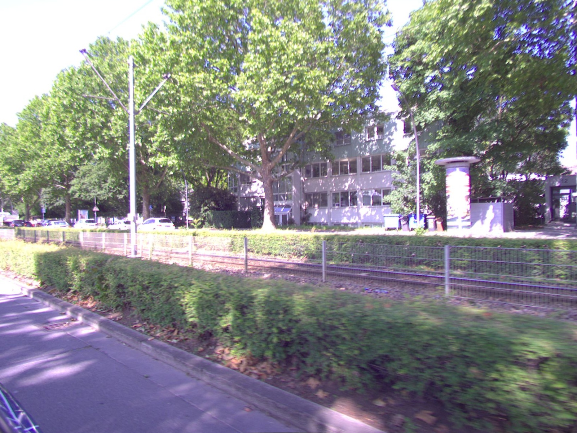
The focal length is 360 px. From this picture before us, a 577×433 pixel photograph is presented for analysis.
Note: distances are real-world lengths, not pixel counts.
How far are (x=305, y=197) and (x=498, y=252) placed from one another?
33795 mm

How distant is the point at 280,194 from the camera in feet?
146

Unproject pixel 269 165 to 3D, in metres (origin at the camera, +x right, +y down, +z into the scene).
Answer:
(-1.55, -4.16, 30.40)

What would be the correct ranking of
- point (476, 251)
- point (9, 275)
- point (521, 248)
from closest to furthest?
point (521, 248)
point (476, 251)
point (9, 275)

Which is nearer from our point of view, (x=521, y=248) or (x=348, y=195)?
(x=521, y=248)

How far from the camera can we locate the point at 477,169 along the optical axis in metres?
22.8

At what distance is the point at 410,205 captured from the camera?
25137 millimetres

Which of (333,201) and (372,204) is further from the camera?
(333,201)

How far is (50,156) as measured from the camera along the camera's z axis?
2481 inches

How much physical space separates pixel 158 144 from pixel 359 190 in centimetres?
2169

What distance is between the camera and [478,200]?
25658mm

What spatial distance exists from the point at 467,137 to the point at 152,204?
144 ft

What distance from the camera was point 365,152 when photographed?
119 feet

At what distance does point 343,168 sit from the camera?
42899 millimetres

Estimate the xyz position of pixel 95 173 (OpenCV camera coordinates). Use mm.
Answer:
(-26943, -5889, 50096)

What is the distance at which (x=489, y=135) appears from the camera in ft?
69.0

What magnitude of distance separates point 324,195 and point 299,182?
3856 millimetres

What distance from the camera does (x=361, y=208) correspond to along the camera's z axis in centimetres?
3687

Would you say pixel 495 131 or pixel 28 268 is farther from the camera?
pixel 495 131

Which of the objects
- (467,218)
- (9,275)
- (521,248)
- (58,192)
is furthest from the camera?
(58,192)

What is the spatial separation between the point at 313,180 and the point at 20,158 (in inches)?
1829

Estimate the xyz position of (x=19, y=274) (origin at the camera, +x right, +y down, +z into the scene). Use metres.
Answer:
(-6.78, 1.42, 9.08)

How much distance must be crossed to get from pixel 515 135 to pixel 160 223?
2753 cm
